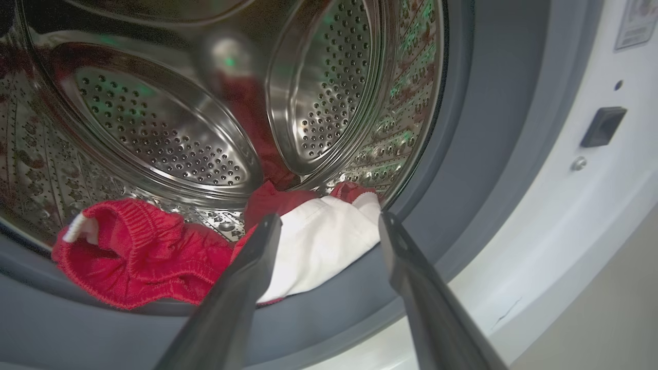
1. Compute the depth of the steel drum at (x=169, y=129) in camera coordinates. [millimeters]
366 mm
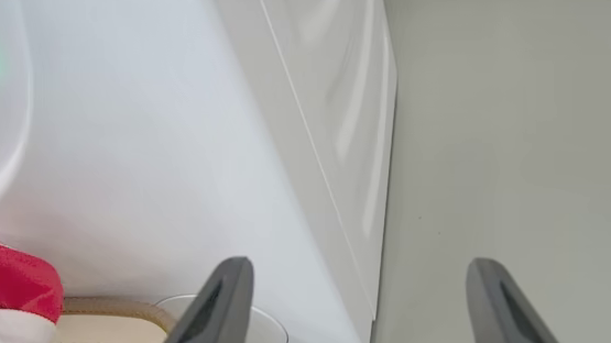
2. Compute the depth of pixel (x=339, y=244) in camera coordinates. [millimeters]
366 mm
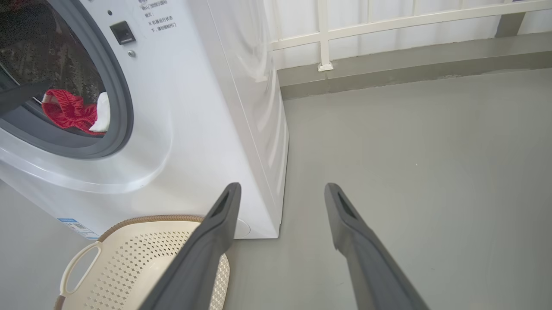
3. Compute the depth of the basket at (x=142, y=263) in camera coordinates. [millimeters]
505 mm
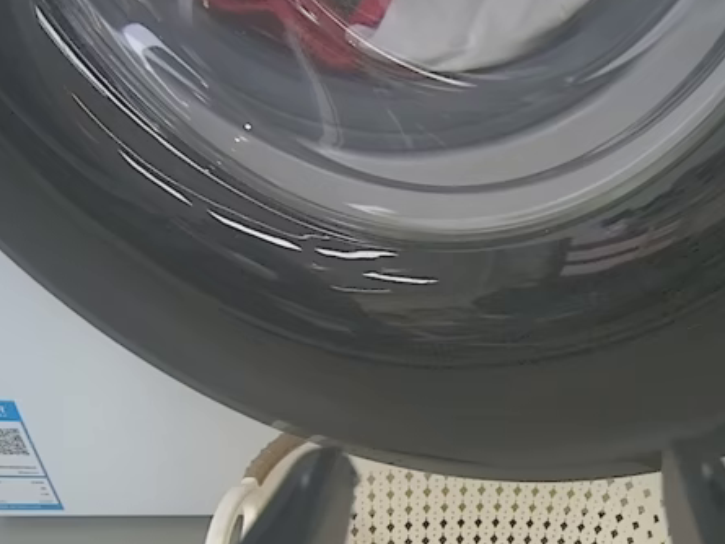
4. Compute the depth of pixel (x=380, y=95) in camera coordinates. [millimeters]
419 mm
